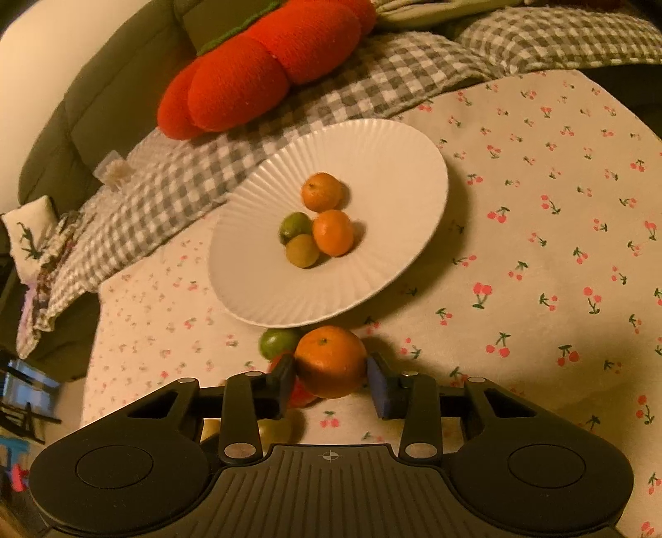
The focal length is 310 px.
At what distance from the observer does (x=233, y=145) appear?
0.348 metres

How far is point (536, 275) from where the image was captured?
0.540 feet

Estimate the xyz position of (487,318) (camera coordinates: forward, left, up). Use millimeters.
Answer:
(169, -94, -19)

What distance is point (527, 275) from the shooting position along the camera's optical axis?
0.167 metres

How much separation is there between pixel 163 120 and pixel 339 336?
1.294 feet

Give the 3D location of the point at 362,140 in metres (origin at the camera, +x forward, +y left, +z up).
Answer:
(0.258, -0.028, 0.133)

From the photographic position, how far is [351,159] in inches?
10.54

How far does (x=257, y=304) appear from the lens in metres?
0.215

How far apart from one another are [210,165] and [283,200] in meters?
0.148

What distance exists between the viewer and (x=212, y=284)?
0.237m

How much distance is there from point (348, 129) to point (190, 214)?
0.238 m

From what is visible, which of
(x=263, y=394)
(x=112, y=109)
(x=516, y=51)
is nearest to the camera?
(x=263, y=394)

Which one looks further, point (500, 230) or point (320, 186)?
point (320, 186)

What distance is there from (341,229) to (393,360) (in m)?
0.099

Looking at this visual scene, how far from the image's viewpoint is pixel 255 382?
0.324 ft

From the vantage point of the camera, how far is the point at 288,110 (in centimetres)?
33.2

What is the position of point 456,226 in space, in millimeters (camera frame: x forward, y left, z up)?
(209, -91, 43)

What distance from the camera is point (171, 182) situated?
0.377 metres

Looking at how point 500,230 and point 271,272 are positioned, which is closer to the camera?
point 500,230

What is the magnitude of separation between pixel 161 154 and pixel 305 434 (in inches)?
19.89

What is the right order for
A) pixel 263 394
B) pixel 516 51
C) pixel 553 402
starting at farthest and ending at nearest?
pixel 516 51 > pixel 553 402 > pixel 263 394

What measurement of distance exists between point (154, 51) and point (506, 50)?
86.9 cm

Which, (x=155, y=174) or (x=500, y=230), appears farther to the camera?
(x=155, y=174)
